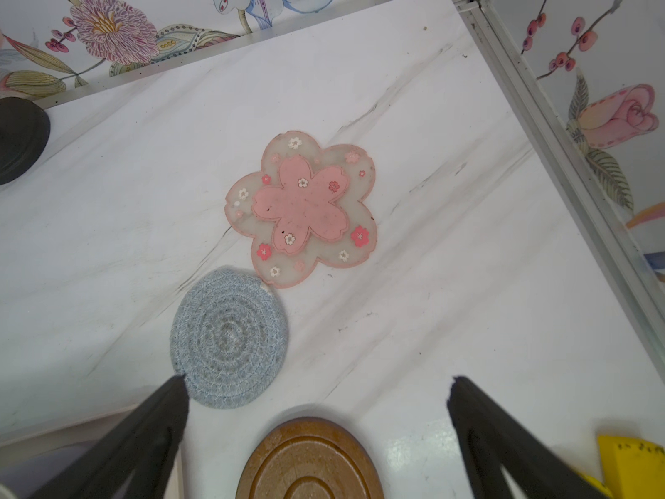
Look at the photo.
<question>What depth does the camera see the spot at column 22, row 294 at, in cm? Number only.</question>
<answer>26.8</answer>
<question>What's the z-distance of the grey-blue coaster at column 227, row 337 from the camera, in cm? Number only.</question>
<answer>24.3</answer>
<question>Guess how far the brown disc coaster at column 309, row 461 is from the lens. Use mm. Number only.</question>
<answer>213</answer>
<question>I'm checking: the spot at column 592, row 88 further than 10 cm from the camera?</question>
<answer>yes</answer>
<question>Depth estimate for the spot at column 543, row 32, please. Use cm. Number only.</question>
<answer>32.2</answer>
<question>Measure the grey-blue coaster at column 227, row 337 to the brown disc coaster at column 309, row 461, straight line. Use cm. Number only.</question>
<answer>10.9</answer>
